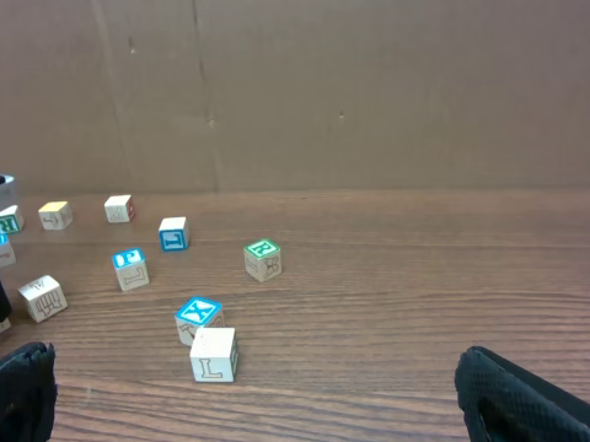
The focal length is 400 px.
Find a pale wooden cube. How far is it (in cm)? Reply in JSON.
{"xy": [214, 349], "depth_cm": 29.9}
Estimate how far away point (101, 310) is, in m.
0.395
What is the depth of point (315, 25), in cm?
52.3
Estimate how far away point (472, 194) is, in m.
0.573
